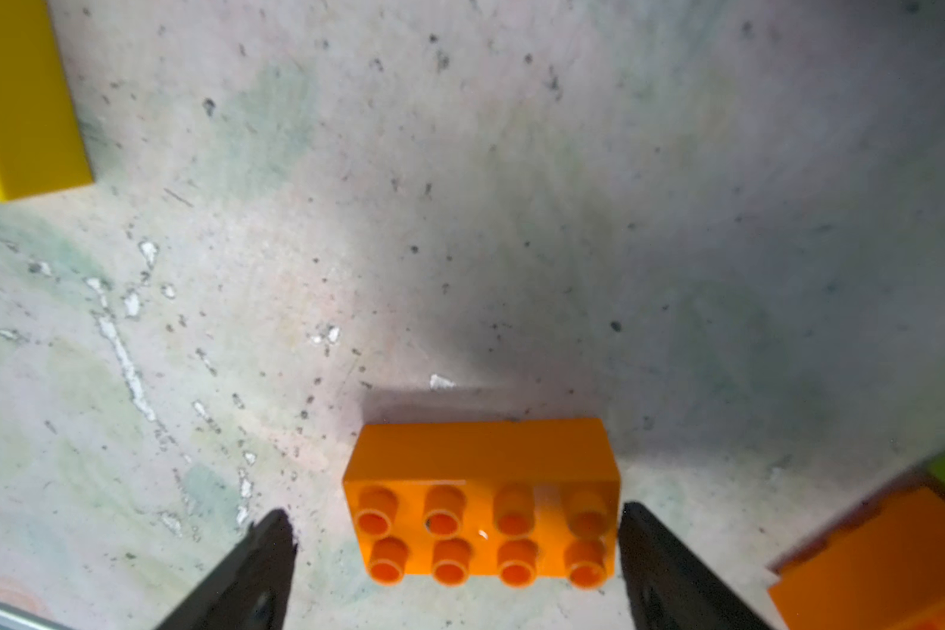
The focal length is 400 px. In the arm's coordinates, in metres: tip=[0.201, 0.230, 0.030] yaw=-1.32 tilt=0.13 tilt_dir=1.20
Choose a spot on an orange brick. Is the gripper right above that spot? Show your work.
Orange brick: at (483, 502)
Where the gripper would land: (447, 520)
Gap right in the image ≈ 0.009 m
Gap up in the image ≈ 0.006 m
Image right, in the arm's axes = (cos(yaw), sin(yaw)) = (cos(-1.32), sin(-1.32)) = (0.248, -0.969)
Image up, in the arm's axes = (-sin(yaw), cos(yaw)) = (0.969, 0.248)
Move = gap right · image right + gap up · image up = 0.009 · (0.248, -0.969) + 0.006 · (0.969, 0.248) = (0.008, -0.007) m
New position = tip + move = (0.201, 0.230) + (0.008, -0.007) = (0.209, 0.223) m
Distance to move = √(0.008² + (-0.007)²) = 0.011 m
Lined up (within 0.02 m)? 0.011 < 0.02, so yes
